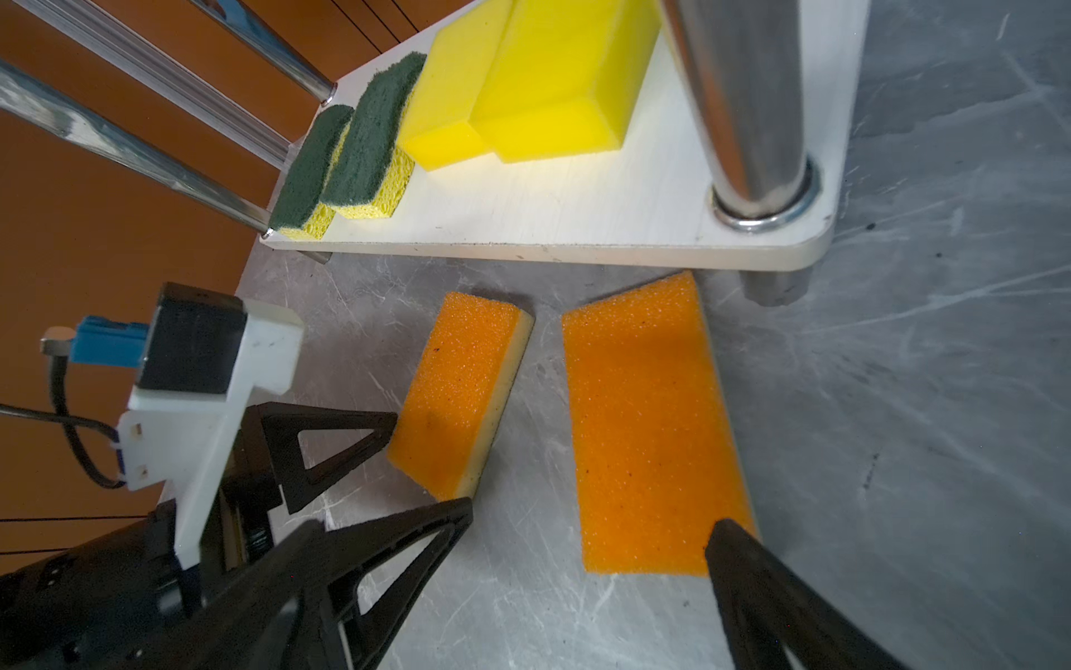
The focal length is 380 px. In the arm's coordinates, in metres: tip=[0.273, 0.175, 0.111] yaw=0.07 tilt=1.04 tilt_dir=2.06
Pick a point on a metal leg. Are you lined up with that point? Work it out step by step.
Metal leg: pixel (771, 289)
Spot straight below the gripper: (632, 527)
Offset right in the picture ≈ 0.071 m
Offset up in the picture ≈ 0.084 m
Picture right, in the arm's axes = (cos(yaw), sin(yaw)) = (cos(0.07), sin(0.07)) = (0.998, 0.070)
Picture up, in the arm's axes = (-sin(yaw), cos(yaw)) = (-0.070, 0.998)
Move = offset right × picture right + offset up × picture up = 0.071 × (0.998, 0.070) + 0.084 × (-0.070, 0.998) = (0.065, 0.089) m
New position = tip + move = (0.273, 0.175) + (0.065, 0.089) = (0.338, 0.264) m
Distance to move = √(0.065² + 0.089²) = 0.110 m
Lined up (within 0.02 m)? 0.110 ≥ 0.02, so no
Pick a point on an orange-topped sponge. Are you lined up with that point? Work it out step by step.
Orange-topped sponge: pixel (660, 480)
Spot straight below the gripper: (632, 527)
Offset right in the picture ≈ 0.014 m
Offset up in the picture ≈ 0.016 m
Picture right, in the arm's axes = (cos(yaw), sin(yaw)) = (cos(0.07), sin(0.07)) = (0.998, 0.070)
Picture up, in the arm's axes = (-sin(yaw), cos(yaw)) = (-0.070, 0.998)
Move = offset right × picture right + offset up × picture up = 0.014 × (0.998, 0.070) + 0.016 × (-0.070, 0.998) = (0.013, 0.017) m
New position = tip + move = (0.273, 0.175) + (0.013, 0.017) = (0.286, 0.192) m
Distance to move = √(0.013² + 0.017²) = 0.021 m
Lined up (within 0.02 m)? 0.021 ≥ 0.02, so no
